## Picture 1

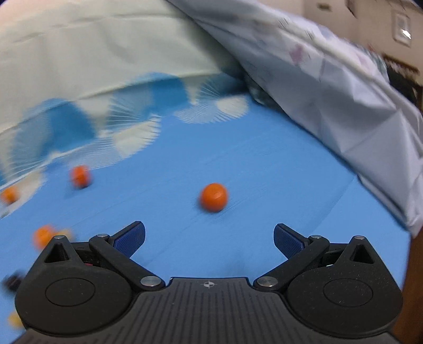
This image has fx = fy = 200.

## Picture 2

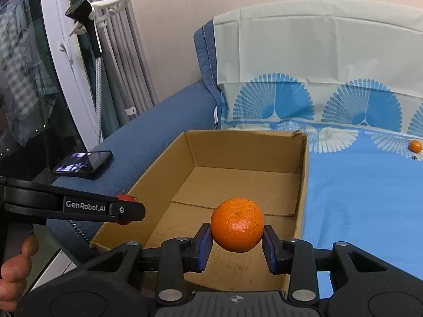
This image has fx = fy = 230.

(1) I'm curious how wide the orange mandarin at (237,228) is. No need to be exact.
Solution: Roughly 3 cm.
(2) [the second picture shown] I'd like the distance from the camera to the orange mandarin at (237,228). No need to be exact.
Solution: Roughly 13 cm.
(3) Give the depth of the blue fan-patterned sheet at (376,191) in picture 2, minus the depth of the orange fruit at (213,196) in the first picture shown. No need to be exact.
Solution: 19 cm.
